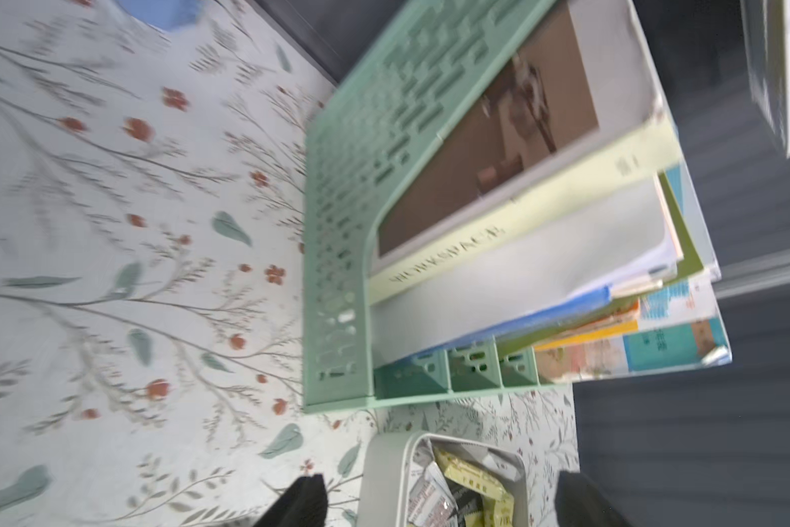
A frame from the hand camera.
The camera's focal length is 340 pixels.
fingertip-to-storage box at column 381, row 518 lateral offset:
4.2 cm left
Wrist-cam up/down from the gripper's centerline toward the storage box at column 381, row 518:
Down
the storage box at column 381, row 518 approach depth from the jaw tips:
10.1 cm
